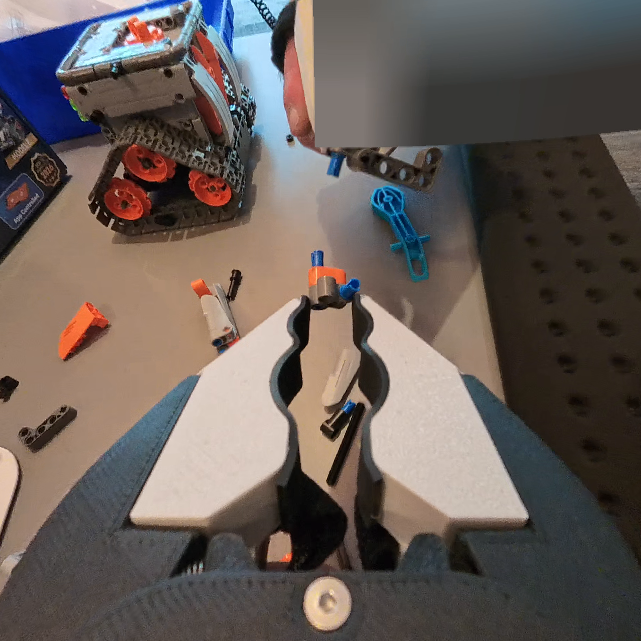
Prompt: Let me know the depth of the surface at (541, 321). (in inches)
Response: It's 8 inches away.

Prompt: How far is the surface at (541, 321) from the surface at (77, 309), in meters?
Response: 0.33 meters or so.

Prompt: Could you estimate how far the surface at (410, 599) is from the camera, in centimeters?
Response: It's 5 centimeters away.

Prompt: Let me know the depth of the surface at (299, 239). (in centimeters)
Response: Estimated at 31 centimeters.

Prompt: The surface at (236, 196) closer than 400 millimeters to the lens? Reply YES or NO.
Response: YES

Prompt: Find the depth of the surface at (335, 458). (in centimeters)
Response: I'd say 20 centimeters.

